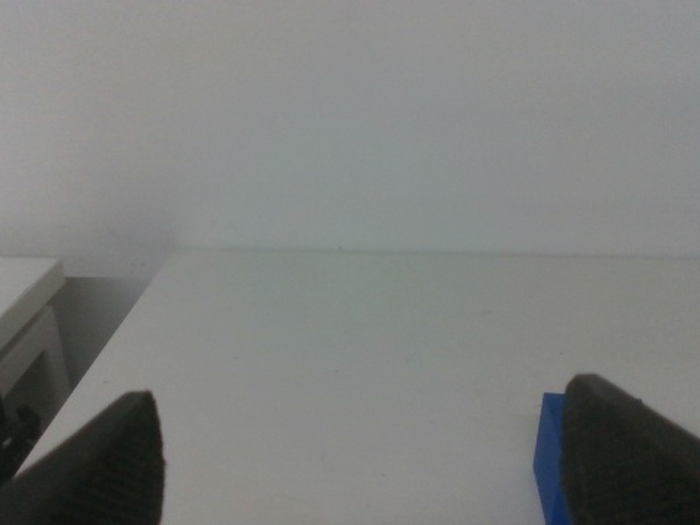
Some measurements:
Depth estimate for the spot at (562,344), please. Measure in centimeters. 50.3 cm
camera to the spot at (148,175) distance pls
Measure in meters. 0.631 m
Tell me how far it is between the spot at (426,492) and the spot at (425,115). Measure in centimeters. 34.2 cm
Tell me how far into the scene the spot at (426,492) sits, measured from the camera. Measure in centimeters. 36.8 cm
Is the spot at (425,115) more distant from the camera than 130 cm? no
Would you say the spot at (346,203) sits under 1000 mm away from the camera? yes
